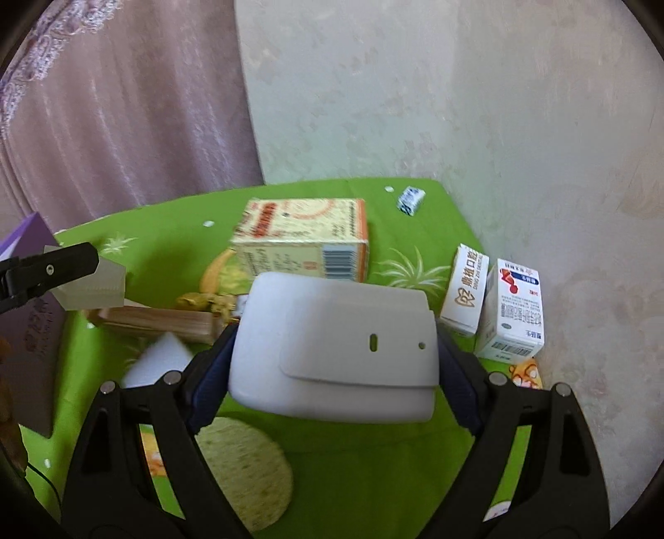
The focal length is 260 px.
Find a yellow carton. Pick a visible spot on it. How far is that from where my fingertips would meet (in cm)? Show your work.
Where the fingertips would meet: at (335, 332), depth ~ 12.9 cm
Yellow carton: at (303, 236), depth ~ 17.5 cm
Ahead = object depth - fingertip depth = 17.5 - 12.9 = 4.6 cm
Right of the fingertips ~ -2.2 cm
Down from the fingertips ~ -5.4 cm
Total distance = sqrt(ahead**2 + right**2 + down**2) = sqrt(4.6**2 + (-2.2)**2 + (-5.4)**2) = 7.4 cm
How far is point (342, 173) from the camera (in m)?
0.307
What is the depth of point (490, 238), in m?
0.223
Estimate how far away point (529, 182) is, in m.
0.152
